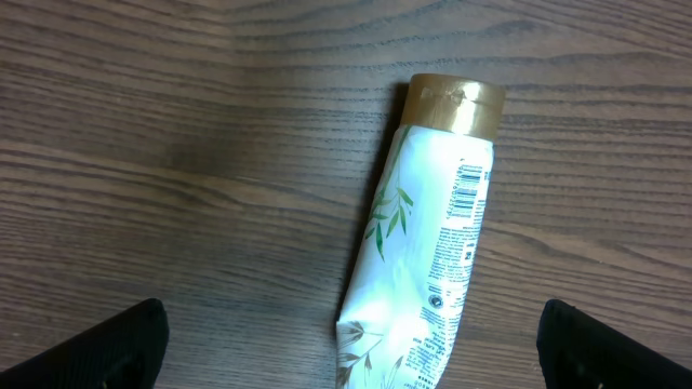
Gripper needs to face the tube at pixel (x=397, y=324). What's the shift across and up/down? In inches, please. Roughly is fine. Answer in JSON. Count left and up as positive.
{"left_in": -1, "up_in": -3}

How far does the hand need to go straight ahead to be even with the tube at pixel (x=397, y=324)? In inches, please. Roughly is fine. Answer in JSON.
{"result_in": 3}

